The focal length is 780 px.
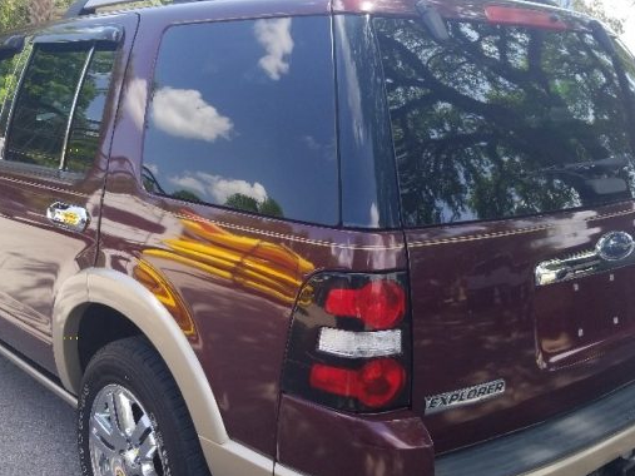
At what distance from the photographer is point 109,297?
2.67 meters

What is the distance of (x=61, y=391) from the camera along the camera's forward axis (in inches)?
127

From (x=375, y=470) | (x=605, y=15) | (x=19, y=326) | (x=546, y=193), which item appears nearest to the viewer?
(x=375, y=470)

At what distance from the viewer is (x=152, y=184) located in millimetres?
2589

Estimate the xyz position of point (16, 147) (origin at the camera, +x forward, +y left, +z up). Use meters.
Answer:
(3.40, 1.30, 0.39)

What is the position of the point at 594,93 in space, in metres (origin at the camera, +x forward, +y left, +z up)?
(2.70, -0.95, 0.49)

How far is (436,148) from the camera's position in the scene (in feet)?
7.07

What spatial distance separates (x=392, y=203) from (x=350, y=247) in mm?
163

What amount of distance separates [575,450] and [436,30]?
4.23ft

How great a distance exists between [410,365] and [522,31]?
3.92 feet

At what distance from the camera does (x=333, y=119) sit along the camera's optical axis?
2109 mm

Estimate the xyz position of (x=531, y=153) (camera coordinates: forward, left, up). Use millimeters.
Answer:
(2365, -645, 253)

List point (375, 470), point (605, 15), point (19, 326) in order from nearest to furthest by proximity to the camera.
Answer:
point (375, 470) → point (19, 326) → point (605, 15)

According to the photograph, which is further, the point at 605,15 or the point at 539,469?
the point at 605,15

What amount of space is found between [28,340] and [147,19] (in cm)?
150

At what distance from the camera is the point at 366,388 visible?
6.48 feet

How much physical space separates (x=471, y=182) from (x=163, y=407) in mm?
1200

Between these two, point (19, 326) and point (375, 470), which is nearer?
point (375, 470)

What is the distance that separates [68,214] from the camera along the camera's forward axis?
9.53 feet

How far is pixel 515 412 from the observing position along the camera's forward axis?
2.28m

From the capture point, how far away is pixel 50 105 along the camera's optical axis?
3245mm

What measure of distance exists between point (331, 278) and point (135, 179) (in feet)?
3.20
